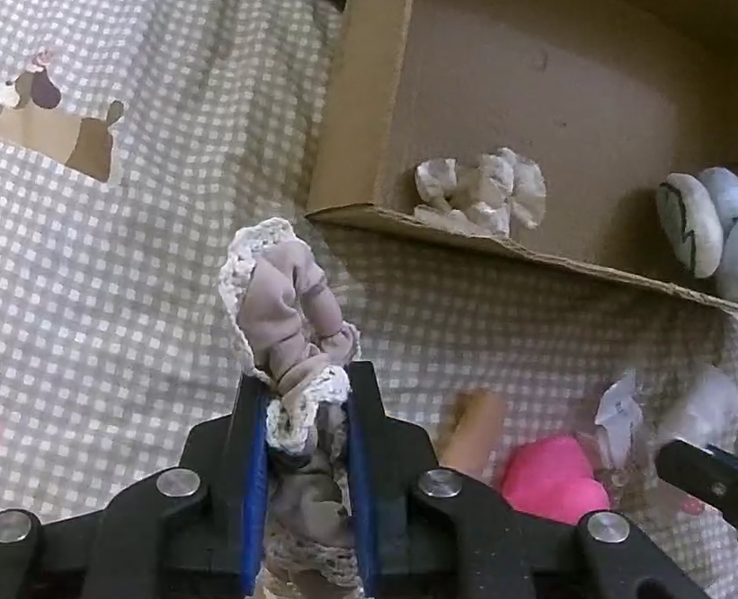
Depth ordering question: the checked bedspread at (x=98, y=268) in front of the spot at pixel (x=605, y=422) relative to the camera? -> yes
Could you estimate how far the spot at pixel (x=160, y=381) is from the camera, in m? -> approximately 0.194 metres
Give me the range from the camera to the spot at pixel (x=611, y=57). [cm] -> approximately 28.3 centimetres
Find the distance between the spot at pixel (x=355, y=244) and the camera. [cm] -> approximately 22.6 centimetres
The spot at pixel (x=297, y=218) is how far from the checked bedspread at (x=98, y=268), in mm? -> approximately 84 millimetres
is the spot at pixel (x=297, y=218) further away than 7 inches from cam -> yes
